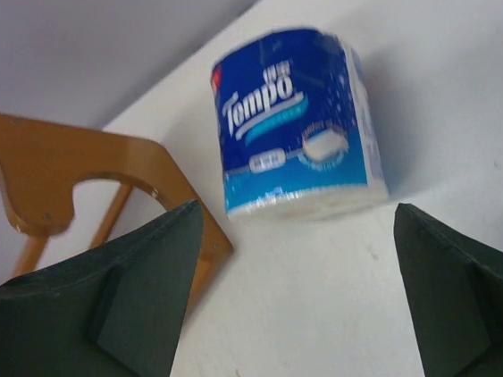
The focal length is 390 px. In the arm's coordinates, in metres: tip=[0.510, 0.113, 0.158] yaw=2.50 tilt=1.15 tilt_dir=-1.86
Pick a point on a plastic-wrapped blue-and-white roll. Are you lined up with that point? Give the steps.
Plastic-wrapped blue-and-white roll: at (301, 164)
Where the gripper would land if lowered straight down: (430, 216)
Offset right in the image ≈ -0.041 m
Offset up in the image ≈ 0.028 m
Image right, in the arm's axes = (cos(yaw), sin(yaw)) = (cos(2.50), sin(2.50)) = (-0.801, 0.598)
Image up, in the arm's axes = (-sin(yaw), cos(yaw)) = (-0.598, -0.801)
Move = offset right × image right + offset up × image up = -0.041 × (-0.801, 0.598) + 0.028 × (-0.598, -0.801) = (0.016, -0.047) m
Goal = tip + move = (0.510, 0.113) + (0.016, -0.047) = (0.526, 0.066) m
Distance to move = √(0.016² + (-0.047)²) = 0.050 m
Lined up (within 0.02 m)? 0.050 ≥ 0.02, so no
